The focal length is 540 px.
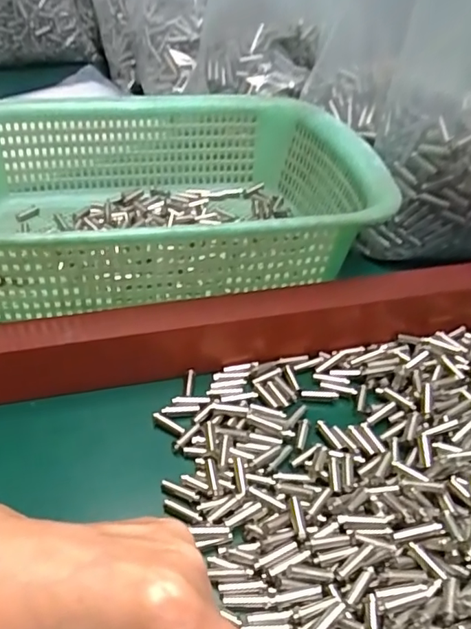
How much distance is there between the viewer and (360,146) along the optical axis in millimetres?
405

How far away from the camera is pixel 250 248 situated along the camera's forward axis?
330 mm

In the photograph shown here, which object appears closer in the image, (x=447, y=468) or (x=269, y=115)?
(x=447, y=468)

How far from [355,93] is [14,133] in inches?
10.56

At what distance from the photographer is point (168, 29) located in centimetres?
61.6

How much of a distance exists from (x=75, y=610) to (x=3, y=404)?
0.591ft

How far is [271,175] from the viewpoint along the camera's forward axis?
498 millimetres

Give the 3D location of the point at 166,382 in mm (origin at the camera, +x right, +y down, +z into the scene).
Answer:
(-43, 43, 318)

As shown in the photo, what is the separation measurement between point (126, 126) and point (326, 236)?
220 millimetres

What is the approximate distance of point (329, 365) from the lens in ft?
1.08

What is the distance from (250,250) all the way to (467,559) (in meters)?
0.20

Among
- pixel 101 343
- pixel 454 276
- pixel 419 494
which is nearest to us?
pixel 419 494

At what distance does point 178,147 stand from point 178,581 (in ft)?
1.32

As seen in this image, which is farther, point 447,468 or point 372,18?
point 372,18

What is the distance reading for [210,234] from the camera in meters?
0.30

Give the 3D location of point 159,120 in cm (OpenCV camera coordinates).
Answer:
(-6.4, -15.1, 47.6)

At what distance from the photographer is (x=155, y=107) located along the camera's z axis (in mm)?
474

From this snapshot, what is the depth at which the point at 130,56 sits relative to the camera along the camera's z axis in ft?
2.35

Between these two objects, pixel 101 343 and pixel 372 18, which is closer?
pixel 101 343

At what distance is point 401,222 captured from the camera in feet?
1.34

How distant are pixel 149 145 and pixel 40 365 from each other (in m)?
0.25

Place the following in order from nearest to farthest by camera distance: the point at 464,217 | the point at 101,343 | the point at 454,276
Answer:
the point at 101,343 < the point at 454,276 < the point at 464,217

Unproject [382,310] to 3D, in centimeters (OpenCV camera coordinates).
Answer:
(9.1, 0.1, 35.4)
